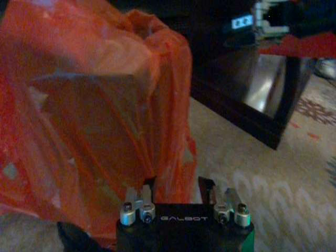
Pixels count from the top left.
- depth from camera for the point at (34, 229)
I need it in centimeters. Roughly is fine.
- 31 cm
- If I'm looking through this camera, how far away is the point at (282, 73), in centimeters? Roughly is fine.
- 55 cm
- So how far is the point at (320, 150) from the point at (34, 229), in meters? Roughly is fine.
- 0.85 m
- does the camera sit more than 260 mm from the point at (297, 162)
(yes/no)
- yes
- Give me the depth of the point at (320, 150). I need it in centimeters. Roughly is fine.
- 62 cm
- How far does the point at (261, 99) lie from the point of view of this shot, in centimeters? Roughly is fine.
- 61 cm
